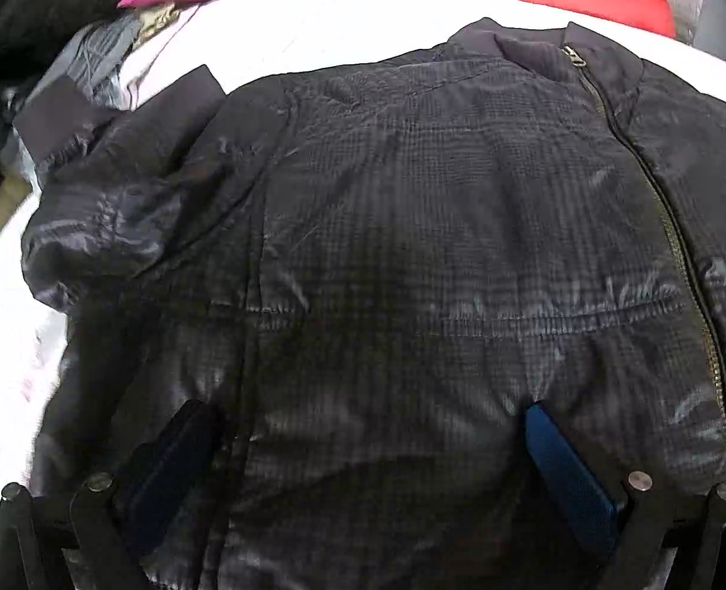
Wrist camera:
- I need to know: is the surface at (x=448, y=271) nearer the camera than the surface at (x=275, y=26) is?
- yes
- I need to know: is the surface at (x=656, y=266) nearer the camera than the surface at (x=278, y=60) is?
- yes
- I need to know: is the surface at (x=448, y=86) nearer the camera than the white bed at pixel (x=345, y=15) is?
- yes
- Depth estimate for the surface at (x=632, y=298), please. Report lengths in meters.
- 0.101 m
